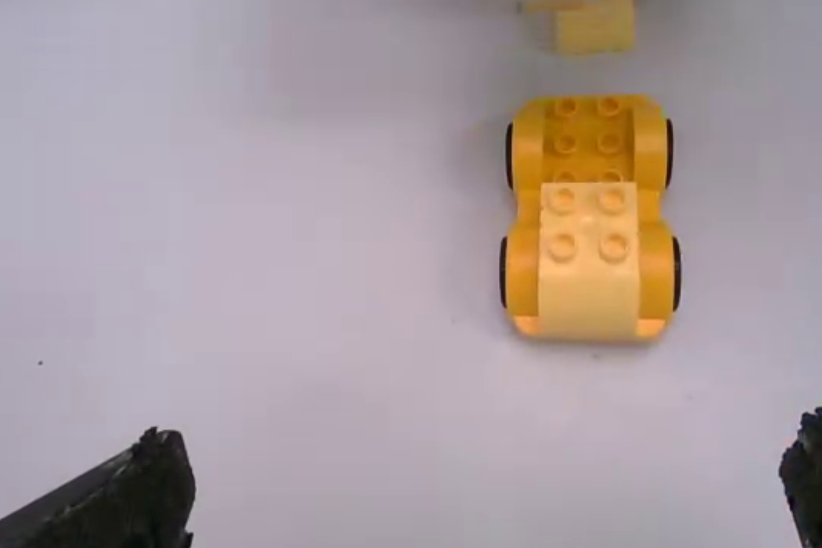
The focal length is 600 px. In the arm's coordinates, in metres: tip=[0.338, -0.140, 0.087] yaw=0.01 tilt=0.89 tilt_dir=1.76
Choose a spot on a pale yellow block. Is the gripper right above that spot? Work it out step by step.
Pale yellow block: at (587, 295)
Where the gripper would land: (559, 487)
Error right in the picture ≈ 0.017 m
Error up in the picture ≈ 0.056 m
Picture right, in the arm's axes = (cos(yaw), sin(yaw)) = (cos(0.01), sin(0.01)) = (1.000, 0.010)
Picture up, in the arm's axes = (-sin(yaw), cos(yaw)) = (-0.010, 1.000)
Move = error right × picture right + error up × picture up = 0.017 × (1.000, 0.010) + 0.056 × (-0.010, 1.000) = (0.016, 0.056) m
New position = tip + move = (0.338, -0.140) + (0.016, 0.056) = (0.354, -0.084) m
Length of the move = √(0.016² + 0.056²) = 0.058 m
Lined up (within 0.02 m)? 0.058 ≥ 0.02, so no
